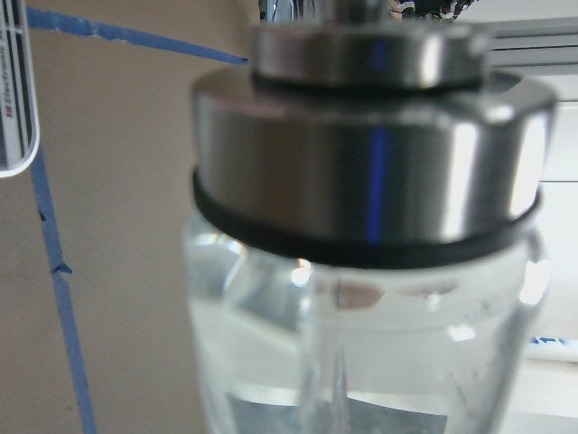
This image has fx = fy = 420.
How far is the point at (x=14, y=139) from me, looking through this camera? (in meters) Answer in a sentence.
The point at (x=14, y=139) has a depth from the camera of 0.173m.
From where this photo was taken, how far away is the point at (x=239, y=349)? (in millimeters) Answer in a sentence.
The distance from the camera to the point at (x=239, y=349) is 253mm.
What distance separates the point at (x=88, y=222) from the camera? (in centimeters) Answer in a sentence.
The point at (x=88, y=222) lies at roughly 24.9cm from the camera.
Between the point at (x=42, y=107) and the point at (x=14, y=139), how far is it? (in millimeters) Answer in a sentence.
Going straight from the point at (x=14, y=139) to the point at (x=42, y=107) covers 49mm.
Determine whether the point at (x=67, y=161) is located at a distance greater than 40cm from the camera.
no
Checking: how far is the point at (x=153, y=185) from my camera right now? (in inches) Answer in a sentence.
The point at (x=153, y=185) has a depth from the camera of 12.5in.
